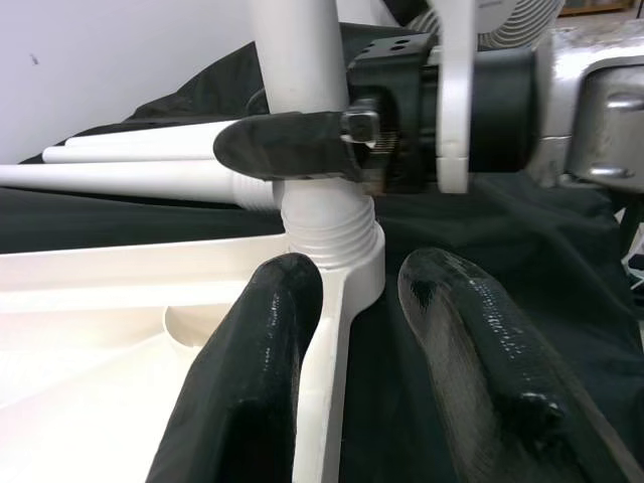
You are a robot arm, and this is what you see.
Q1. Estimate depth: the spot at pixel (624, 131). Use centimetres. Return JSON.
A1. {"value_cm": 12.8}

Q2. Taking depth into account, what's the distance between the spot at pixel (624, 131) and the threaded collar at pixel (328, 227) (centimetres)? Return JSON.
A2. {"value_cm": 12.0}

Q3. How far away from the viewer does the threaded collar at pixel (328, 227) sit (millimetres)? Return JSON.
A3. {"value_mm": 200}

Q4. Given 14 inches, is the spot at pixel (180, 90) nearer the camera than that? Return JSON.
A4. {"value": false}

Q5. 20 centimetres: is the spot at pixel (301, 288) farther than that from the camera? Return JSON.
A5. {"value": false}

